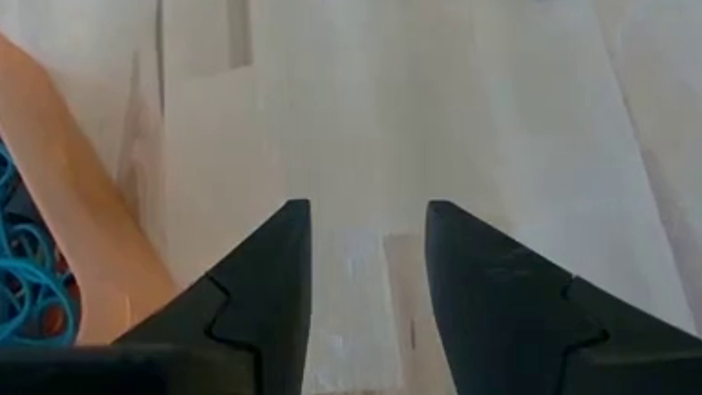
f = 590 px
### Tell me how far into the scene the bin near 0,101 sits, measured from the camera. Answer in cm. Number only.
20.7

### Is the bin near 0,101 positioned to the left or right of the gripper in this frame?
left

